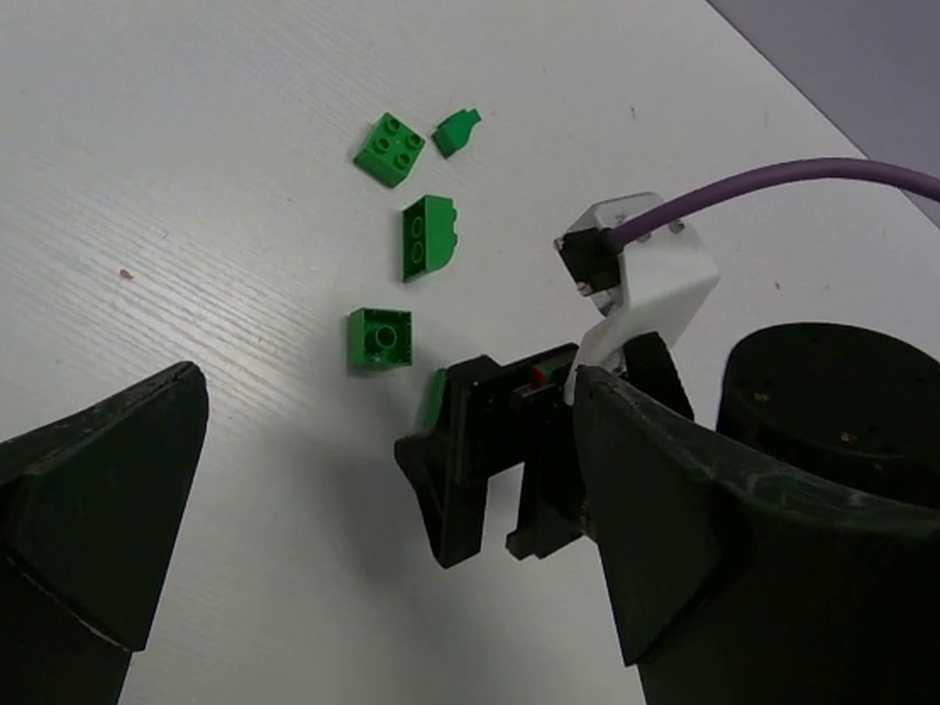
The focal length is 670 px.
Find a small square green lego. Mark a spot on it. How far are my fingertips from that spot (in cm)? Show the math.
Where the fingertips would meet: pixel (386, 379), depth ≈ 14.9 cm
Small square green lego: pixel (387, 155), depth ≈ 40.7 cm
Ahead = object depth − fingertip depth = 40.7 − 14.9 = 25.8 cm
Right of the fingertips ≈ -0.9 cm
Down from the fingertips ≈ -10.8 cm
Straight-line distance = √(ahead² + right² + down²) = √(25.8² + (-0.9)² + (-10.8)²) = 28.0 cm
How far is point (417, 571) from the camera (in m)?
0.385
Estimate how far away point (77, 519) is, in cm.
9.4
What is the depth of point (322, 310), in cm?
38.9
